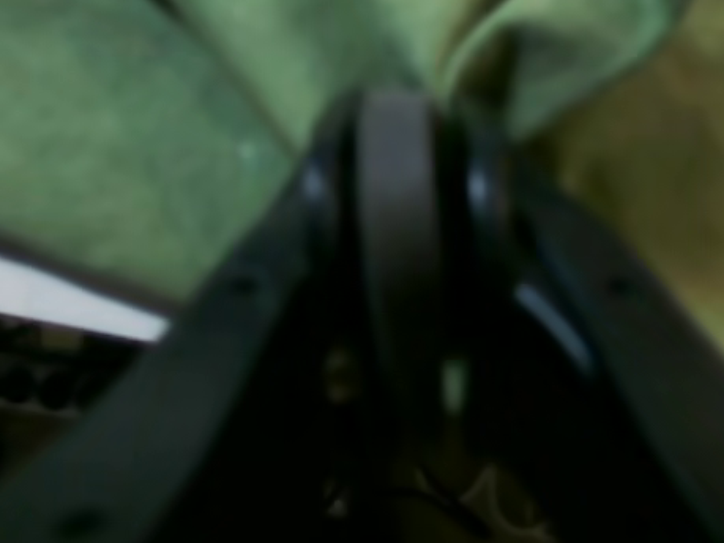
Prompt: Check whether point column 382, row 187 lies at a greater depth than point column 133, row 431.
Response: Yes

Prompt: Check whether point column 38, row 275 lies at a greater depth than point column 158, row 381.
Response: Yes

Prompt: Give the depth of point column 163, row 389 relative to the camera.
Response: I'd estimate 7.3 cm.

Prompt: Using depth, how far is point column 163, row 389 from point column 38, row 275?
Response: Best guess: 11.9 cm.

